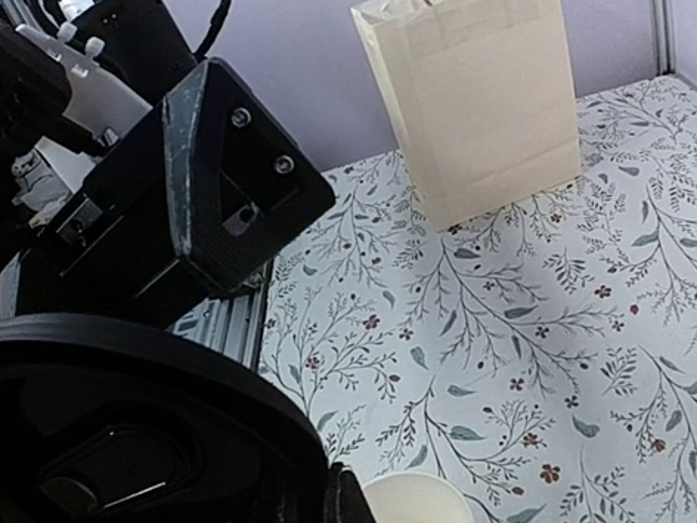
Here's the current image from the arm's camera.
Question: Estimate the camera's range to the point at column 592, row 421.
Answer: roughly 37.8 centimeters

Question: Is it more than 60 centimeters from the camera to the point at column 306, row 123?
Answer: yes

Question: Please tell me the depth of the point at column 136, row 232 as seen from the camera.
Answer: roughly 18.2 centimeters

